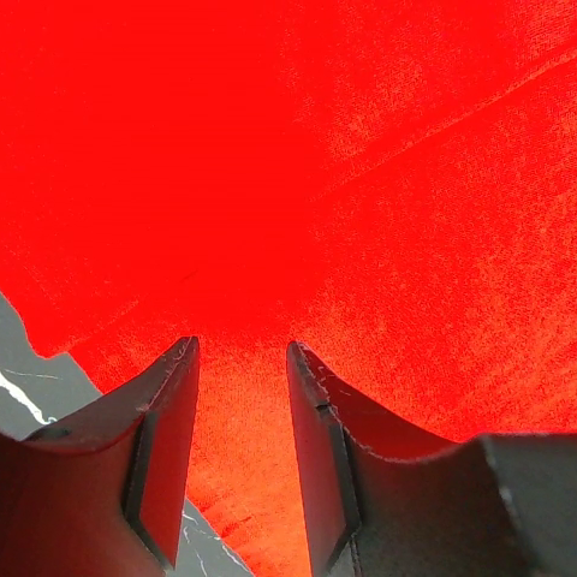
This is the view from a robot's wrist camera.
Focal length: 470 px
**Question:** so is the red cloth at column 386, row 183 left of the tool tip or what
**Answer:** No

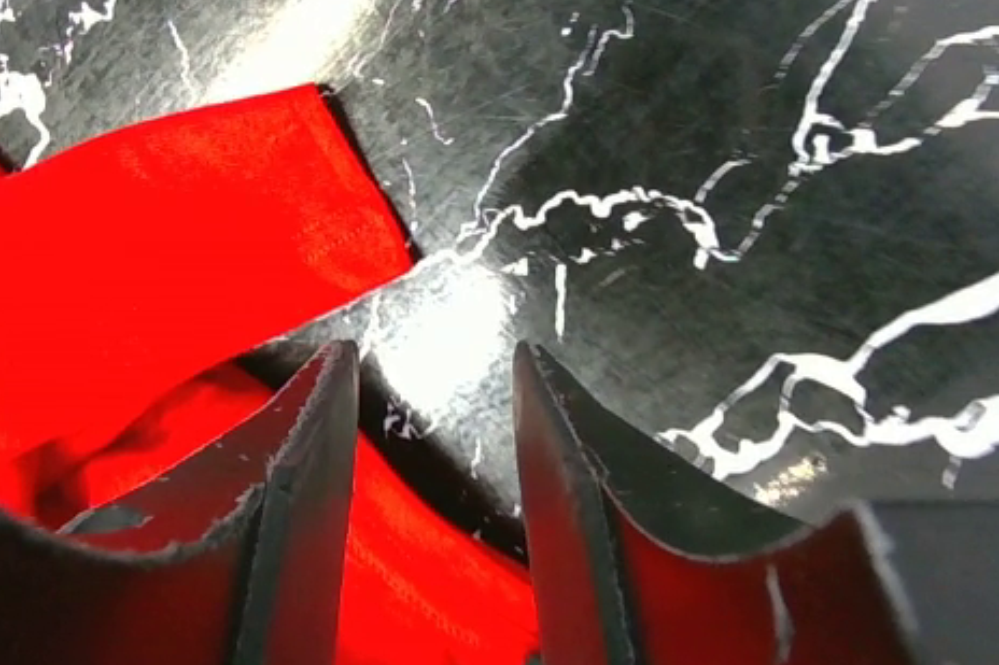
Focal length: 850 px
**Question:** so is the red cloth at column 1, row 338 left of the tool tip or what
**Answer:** Yes

